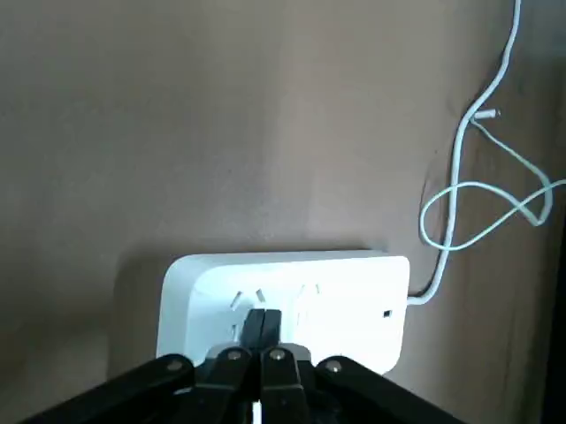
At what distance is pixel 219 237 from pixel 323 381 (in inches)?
3.77

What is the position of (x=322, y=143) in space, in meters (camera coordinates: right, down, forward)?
(0.025, -0.048, 0.225)

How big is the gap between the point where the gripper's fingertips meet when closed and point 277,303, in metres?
0.016

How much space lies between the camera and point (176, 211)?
0.160 m

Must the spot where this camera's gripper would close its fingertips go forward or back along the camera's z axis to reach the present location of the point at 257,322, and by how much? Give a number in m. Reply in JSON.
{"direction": "back", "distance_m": 0.021}

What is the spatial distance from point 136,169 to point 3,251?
55mm

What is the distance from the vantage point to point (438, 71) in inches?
13.10

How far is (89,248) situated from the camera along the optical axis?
5.35 inches

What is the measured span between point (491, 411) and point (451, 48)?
577 mm

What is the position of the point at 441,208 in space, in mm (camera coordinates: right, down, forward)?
(167, -9, 363)

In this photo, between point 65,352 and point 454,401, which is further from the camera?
point 454,401

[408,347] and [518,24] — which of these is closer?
[408,347]

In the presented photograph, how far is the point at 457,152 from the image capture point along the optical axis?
14.68 inches

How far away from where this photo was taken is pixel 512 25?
47.1cm

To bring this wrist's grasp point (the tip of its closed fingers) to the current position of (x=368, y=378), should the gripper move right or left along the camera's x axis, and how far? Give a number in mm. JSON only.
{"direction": "right", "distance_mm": 32}

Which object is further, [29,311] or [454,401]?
[454,401]

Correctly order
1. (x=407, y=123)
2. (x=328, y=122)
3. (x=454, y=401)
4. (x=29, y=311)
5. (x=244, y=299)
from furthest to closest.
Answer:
1. (x=454, y=401)
2. (x=407, y=123)
3. (x=328, y=122)
4. (x=244, y=299)
5. (x=29, y=311)

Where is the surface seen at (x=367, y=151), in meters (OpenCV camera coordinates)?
(0.063, -0.050, 0.261)

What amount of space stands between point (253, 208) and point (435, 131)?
23.7cm

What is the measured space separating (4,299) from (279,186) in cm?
13.5

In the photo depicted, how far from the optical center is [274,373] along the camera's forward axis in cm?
9.8

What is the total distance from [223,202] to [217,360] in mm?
89

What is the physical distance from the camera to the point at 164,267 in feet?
0.518

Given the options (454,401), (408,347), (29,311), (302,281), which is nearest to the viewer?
(29,311)

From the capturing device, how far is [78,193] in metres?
0.132

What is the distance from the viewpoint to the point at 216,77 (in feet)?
0.552

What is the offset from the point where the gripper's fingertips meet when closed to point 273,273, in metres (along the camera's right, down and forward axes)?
(0.003, -0.023, 0.010)
